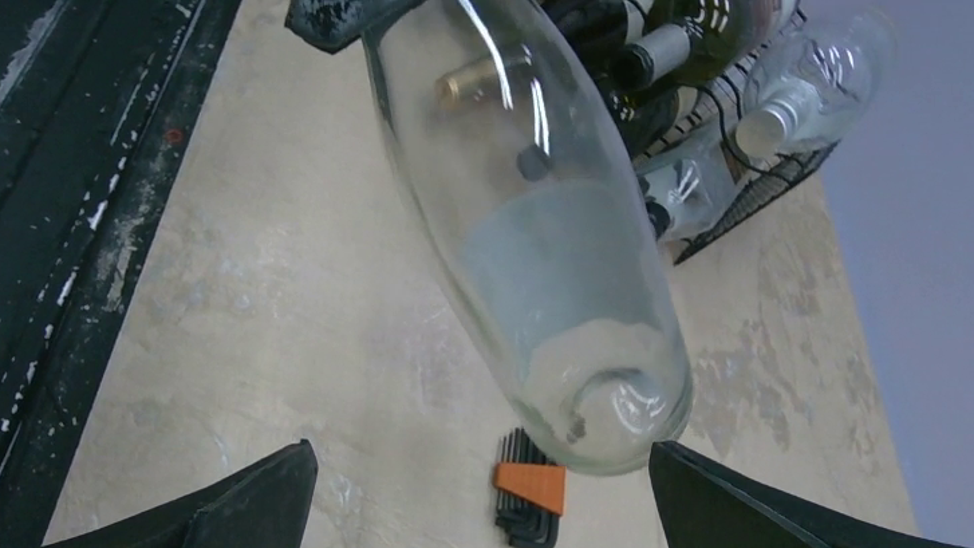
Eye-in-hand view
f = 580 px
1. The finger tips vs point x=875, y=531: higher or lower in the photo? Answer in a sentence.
The finger tips are higher in the photo.
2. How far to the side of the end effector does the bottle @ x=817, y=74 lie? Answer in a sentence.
Laterally, the bottle @ x=817, y=74 lies away from the gripper tips by 0.251 m to the right.
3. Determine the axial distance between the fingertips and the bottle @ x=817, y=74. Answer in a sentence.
Looking down the gripper's axis, the fingertips are behind the bottle @ x=817, y=74 by 0.352 m.
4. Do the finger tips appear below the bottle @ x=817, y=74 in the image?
Yes.
